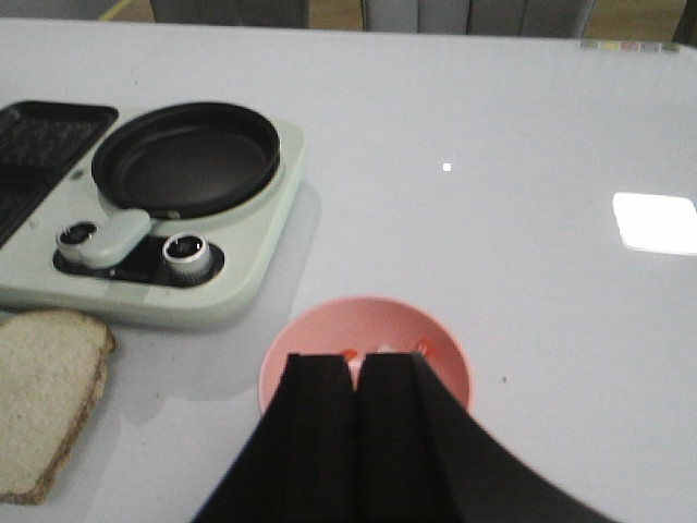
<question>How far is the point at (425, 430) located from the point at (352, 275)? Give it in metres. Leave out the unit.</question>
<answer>0.394</answer>
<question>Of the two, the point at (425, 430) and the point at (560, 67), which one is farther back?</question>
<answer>point at (560, 67)</answer>
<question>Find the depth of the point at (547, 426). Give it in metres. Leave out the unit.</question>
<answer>0.375</answer>
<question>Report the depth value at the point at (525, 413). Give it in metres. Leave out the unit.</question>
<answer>0.382</answer>
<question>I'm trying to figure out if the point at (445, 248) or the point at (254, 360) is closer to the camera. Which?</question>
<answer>point at (254, 360)</answer>
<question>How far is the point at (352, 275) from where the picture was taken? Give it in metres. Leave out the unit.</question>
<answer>0.479</answer>
